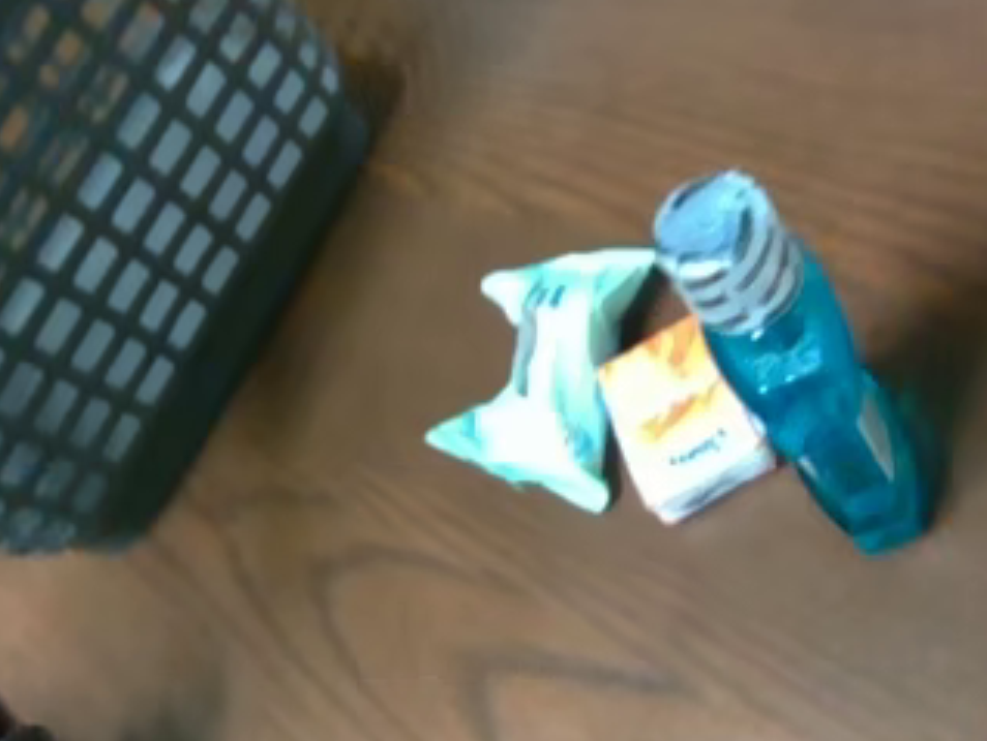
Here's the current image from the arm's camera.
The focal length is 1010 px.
- If the camera turned toward the bottle at x=752, y=283 and badly overshot, from which edge of the view would the bottle at x=752, y=283 leave, left or right?
- left
- Would a line sliding down from the top of the photo reach the bottle at x=752, y=283 before the packet at x=526, y=438?
- yes
- Working right-to-left across the frame, which of the packet at x=526, y=438 and the bottle at x=752, y=283 gets handled last, the packet at x=526, y=438 or the bottle at x=752, y=283?
- the packet
- Cutting a taut straight cable from the camera to each object, which object, the packet at x=526, y=438 or the bottle at x=752, y=283, gets the shorter cable?
- the bottle
